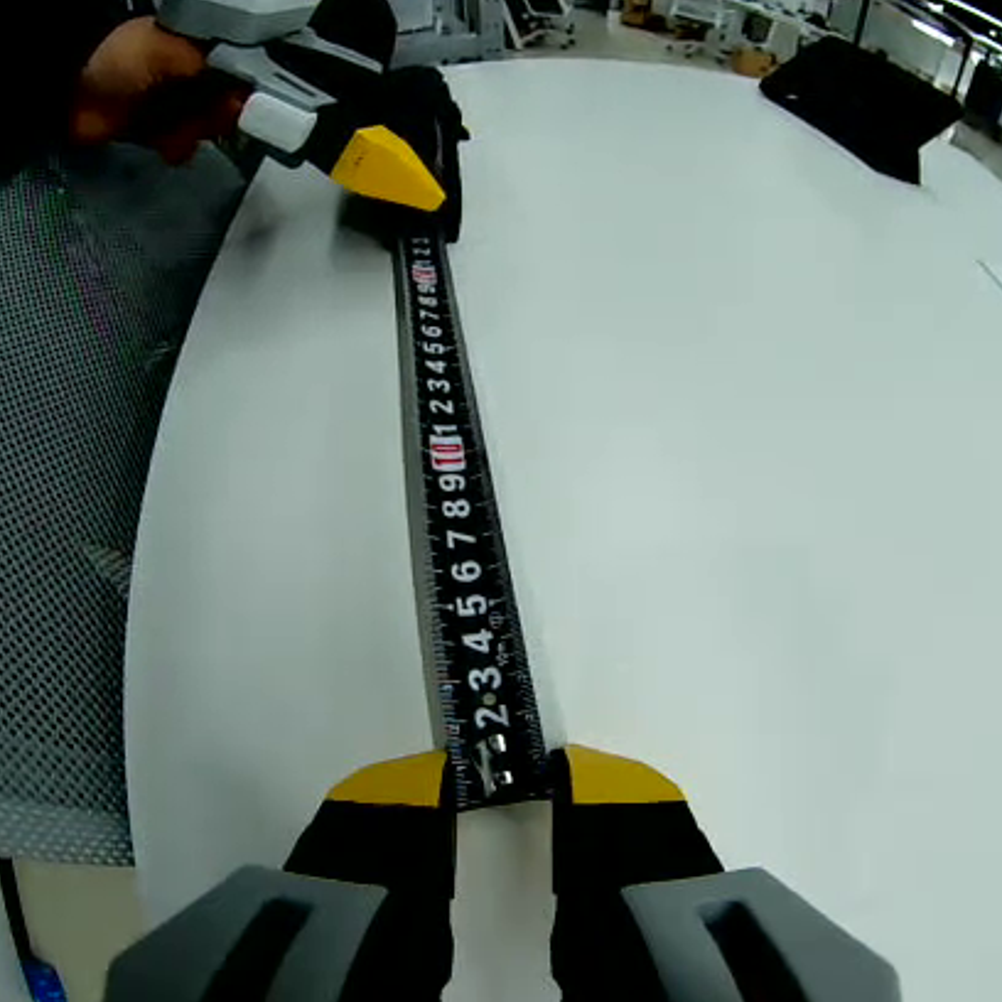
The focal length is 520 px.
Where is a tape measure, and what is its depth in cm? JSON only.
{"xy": [482, 686], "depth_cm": 11.8}
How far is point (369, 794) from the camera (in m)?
0.081
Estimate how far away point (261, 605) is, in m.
0.143
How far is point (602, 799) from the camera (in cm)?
8.4
